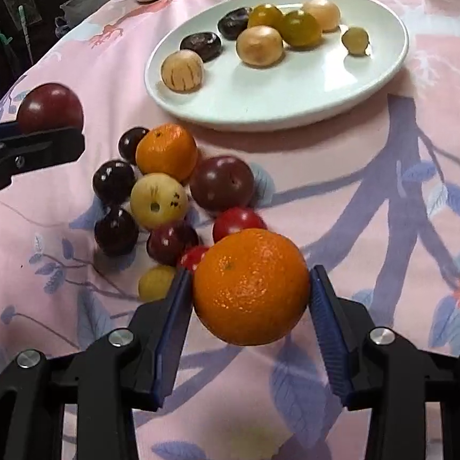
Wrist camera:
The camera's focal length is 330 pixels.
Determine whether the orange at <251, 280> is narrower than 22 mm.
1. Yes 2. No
2. No
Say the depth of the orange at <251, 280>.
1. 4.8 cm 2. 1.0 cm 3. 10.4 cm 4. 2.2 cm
3. 10.4 cm
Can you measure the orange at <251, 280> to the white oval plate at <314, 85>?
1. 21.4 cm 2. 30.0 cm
1. 21.4 cm
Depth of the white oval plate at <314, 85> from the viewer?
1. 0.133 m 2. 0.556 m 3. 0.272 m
3. 0.272 m
